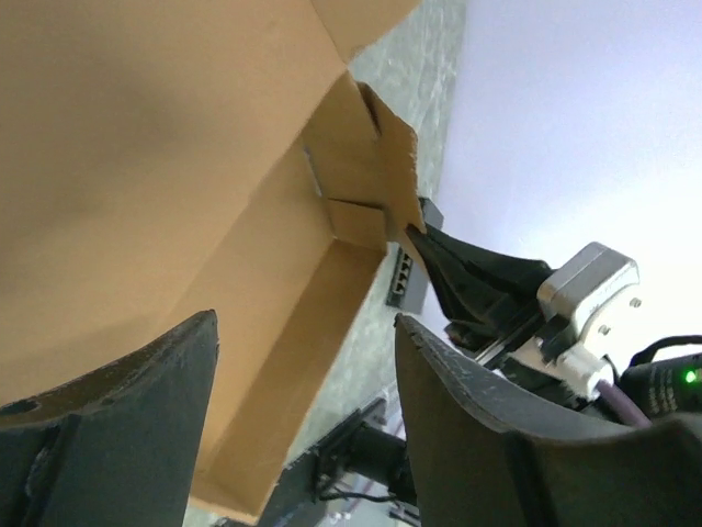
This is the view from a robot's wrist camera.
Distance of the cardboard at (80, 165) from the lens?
170 mm
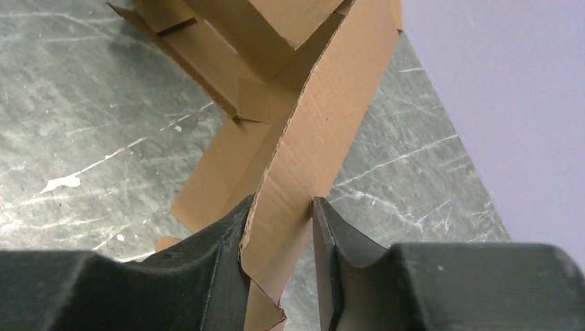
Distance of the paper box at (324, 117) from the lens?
135 mm
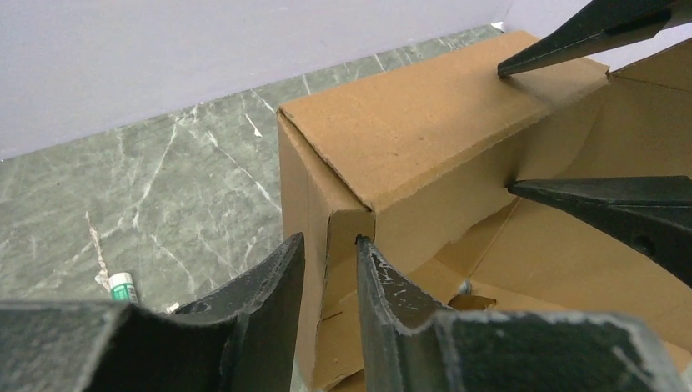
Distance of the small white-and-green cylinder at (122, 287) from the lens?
337 mm
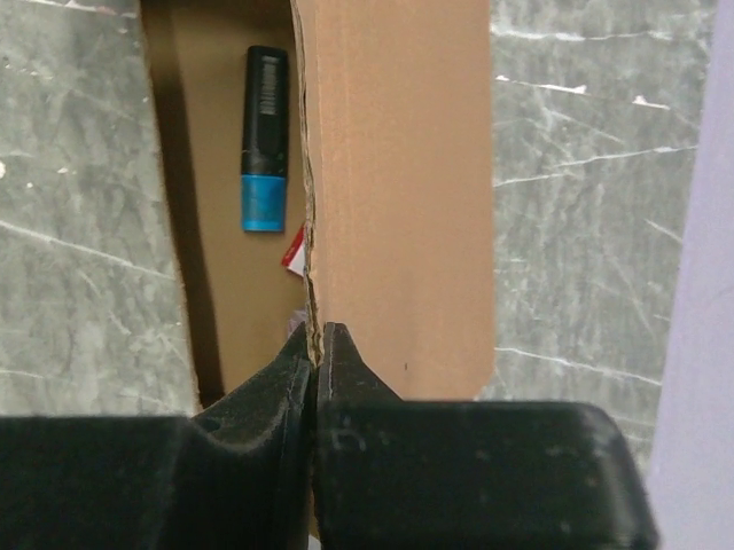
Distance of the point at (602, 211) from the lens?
450 mm
